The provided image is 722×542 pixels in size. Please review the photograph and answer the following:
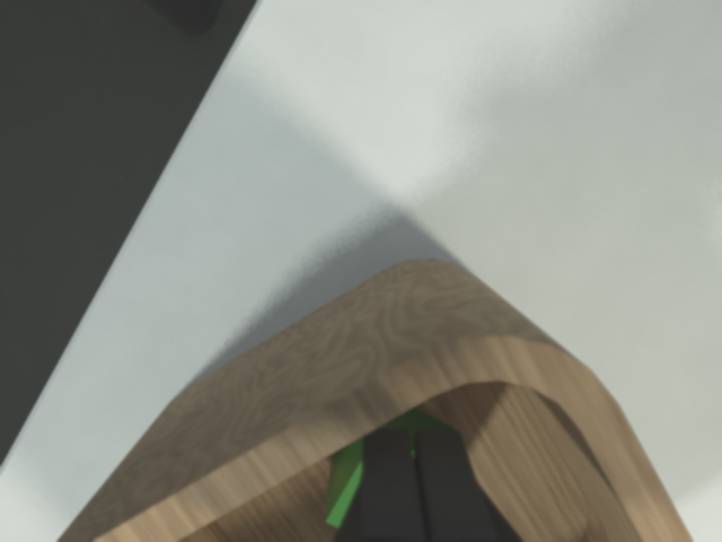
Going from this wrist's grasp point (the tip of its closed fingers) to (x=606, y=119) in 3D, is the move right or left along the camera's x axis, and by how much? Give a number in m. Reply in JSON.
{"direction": "right", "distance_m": 0.067}

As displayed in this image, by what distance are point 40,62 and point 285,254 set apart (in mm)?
878

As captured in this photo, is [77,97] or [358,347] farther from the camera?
[77,97]

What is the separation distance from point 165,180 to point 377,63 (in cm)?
7.6

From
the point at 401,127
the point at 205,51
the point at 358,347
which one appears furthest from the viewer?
the point at 205,51

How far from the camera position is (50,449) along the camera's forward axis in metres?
0.176

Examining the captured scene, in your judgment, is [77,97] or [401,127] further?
[77,97]

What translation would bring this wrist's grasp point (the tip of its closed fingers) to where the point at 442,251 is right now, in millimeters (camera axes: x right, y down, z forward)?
(16, -51, 56)

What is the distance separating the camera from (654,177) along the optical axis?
0.531 feet

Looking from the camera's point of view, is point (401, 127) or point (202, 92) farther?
point (202, 92)

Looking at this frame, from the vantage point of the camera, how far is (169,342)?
0.557ft

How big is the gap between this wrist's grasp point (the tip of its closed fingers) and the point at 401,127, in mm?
102

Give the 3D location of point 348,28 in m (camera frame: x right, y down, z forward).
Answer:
(-0.004, -0.073, 0.152)

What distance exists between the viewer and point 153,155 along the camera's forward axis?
841mm

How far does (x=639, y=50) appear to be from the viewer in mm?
155

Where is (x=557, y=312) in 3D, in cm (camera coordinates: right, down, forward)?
(6.6, 1.4, 17.0)

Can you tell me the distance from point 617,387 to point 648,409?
0.56 inches

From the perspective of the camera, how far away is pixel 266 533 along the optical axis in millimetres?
180

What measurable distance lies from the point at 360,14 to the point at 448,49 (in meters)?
0.029

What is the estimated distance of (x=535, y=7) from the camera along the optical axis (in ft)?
0.499

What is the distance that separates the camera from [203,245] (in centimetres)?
16.4

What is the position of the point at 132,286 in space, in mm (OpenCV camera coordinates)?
(-75, 5, 166)

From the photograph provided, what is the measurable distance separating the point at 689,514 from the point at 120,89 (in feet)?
2.966

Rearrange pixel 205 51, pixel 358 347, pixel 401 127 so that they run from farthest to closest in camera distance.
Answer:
pixel 205 51 → pixel 401 127 → pixel 358 347

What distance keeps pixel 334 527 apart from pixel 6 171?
0.921 meters

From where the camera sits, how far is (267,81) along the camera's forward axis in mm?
155
